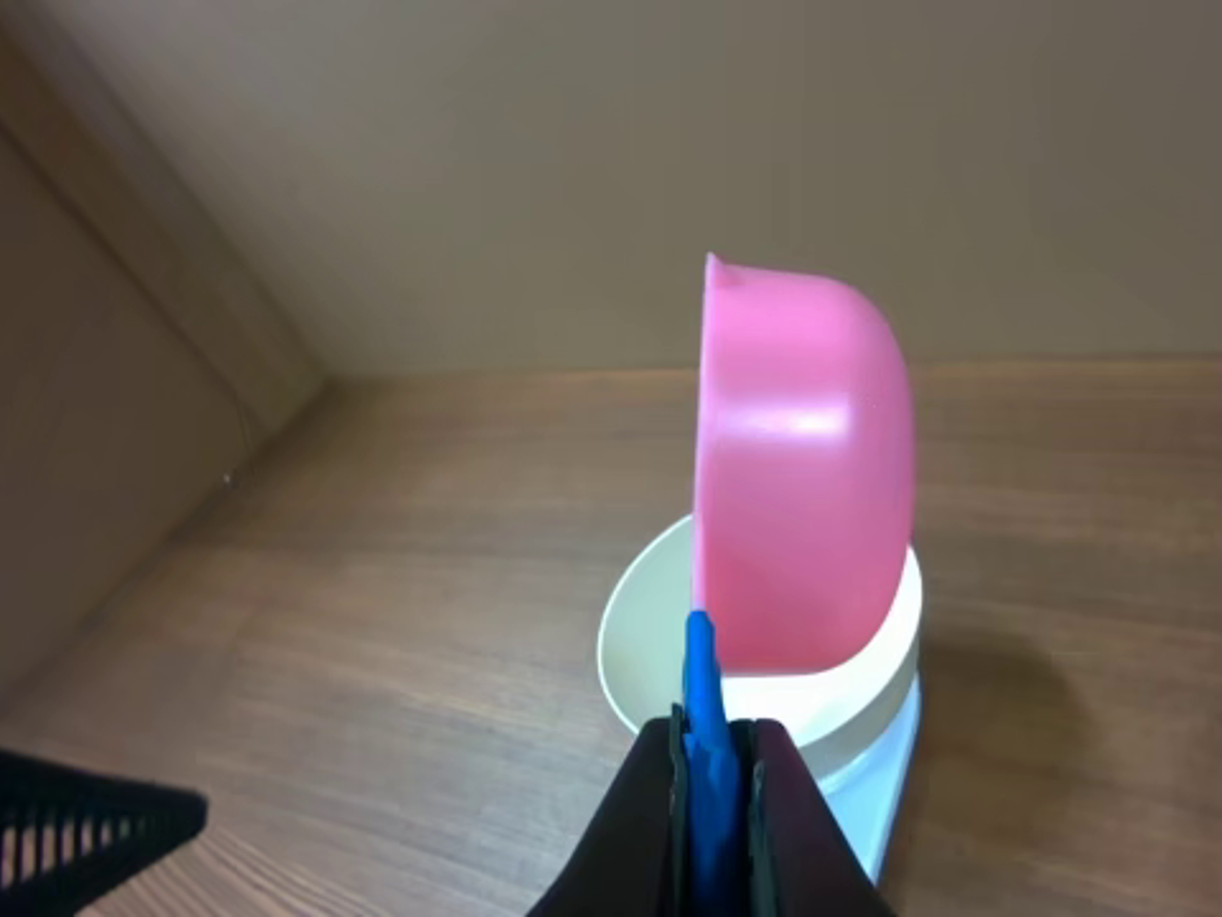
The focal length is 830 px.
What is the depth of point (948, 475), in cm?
57.2
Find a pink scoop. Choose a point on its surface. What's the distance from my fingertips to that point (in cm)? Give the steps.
Where the fingertips would meet: pixel (715, 760), depth ≈ 9.5 cm
Pink scoop: pixel (803, 497), depth ≈ 10.6 cm
Ahead = object depth − fingertip depth = 10.6 − 9.5 = 1.1 cm
Right of the fingertips ≈ 1.1 cm
Down from the fingertips ≈ -3.0 cm
Total distance = √(ahead² + right² + down²) = √(1.1² + 1.1² + (-3.0)²) = 3.4 cm
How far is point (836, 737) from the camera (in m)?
0.354
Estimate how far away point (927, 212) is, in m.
0.582
